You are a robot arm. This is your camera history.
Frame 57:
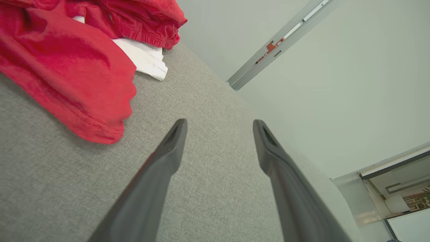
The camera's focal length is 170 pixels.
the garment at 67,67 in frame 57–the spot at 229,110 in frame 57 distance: 0.266 m
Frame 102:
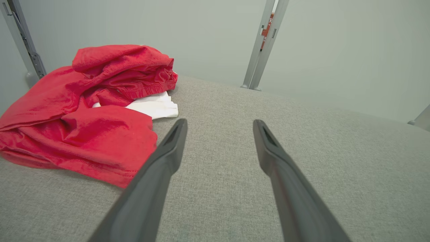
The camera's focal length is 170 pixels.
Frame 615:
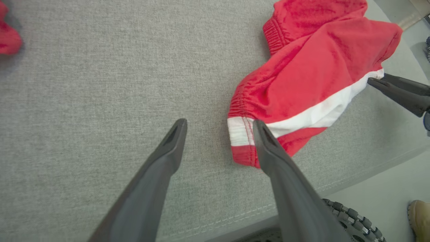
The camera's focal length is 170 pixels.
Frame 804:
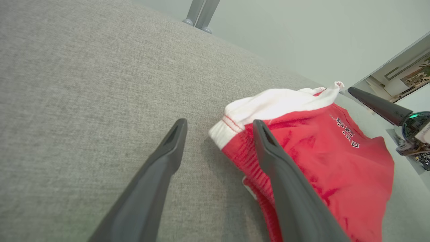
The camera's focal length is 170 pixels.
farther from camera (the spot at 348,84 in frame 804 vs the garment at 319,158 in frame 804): the spot at 348,84 in frame 804
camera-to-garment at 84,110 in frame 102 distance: 0.206 m
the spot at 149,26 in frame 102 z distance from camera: 0.661 m
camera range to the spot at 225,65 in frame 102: 0.745 m
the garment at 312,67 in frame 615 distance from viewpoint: 0.148 m
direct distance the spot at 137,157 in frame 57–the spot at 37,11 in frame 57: 0.169 m
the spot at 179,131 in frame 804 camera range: 0.090 m
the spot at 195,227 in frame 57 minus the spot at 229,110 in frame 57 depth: -0.176 m
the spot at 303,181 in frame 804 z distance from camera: 0.064 m
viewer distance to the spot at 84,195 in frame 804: 0.076 m
